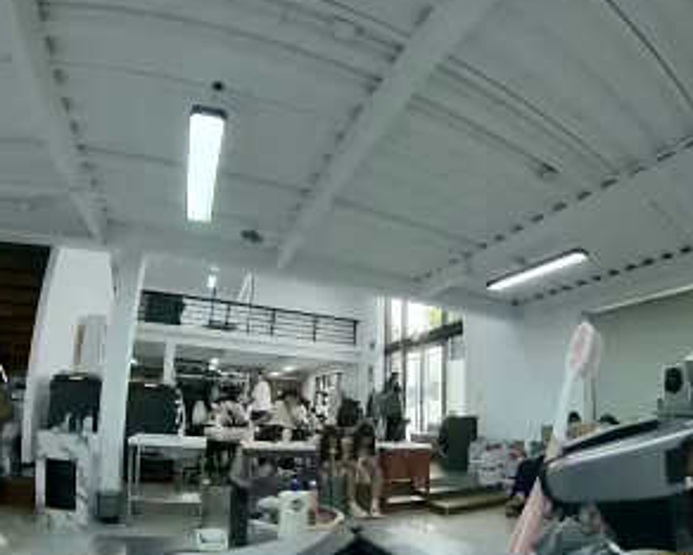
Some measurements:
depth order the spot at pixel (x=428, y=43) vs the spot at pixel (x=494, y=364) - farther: spot at pixel (x=494, y=364)
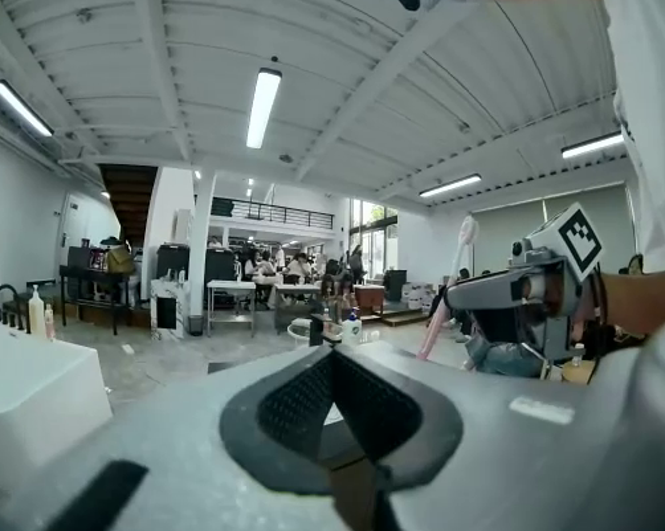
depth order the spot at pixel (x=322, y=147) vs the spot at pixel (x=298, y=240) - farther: spot at pixel (x=298, y=240)
